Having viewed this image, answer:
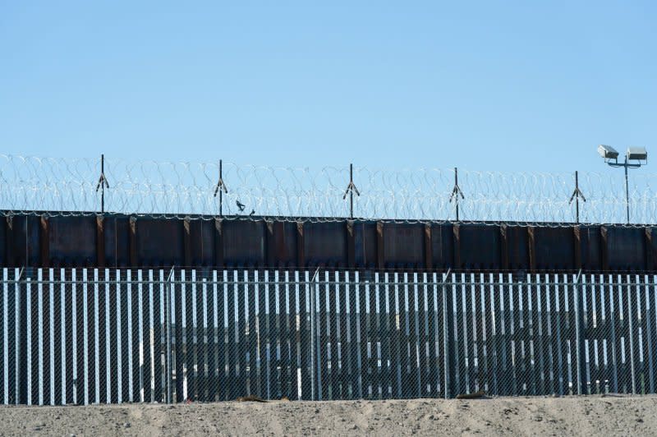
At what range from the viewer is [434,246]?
28078mm

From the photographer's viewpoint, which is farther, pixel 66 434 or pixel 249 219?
pixel 249 219

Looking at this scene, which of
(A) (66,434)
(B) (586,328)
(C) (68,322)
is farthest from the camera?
(B) (586,328)

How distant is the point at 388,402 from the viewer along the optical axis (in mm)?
23094

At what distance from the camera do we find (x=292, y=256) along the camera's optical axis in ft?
88.4

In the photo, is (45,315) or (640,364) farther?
(640,364)

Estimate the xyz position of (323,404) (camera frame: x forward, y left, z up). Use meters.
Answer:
(22.75, 0.10, -3.54)

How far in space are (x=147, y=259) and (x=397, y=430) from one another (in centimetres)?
717

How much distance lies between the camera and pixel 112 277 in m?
25.8

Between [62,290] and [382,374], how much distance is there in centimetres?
726

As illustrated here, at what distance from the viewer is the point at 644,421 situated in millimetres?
23750

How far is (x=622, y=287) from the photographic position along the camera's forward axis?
29.0 meters

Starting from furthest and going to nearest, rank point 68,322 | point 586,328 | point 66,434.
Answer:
point 586,328 → point 68,322 → point 66,434

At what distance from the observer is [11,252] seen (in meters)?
25.0

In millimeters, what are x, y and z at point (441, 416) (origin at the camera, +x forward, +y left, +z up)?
(22781, -2153, -3781)

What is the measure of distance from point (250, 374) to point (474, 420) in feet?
17.0

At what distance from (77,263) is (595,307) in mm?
12220

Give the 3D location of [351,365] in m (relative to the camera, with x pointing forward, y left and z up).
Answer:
(26.11, -0.51, -3.20)

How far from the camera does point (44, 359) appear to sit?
24.2 meters

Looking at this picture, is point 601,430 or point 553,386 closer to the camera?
point 601,430

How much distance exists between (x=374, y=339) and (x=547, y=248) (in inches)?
216

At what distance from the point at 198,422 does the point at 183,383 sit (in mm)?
4229

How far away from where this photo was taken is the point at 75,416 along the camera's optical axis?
21344mm
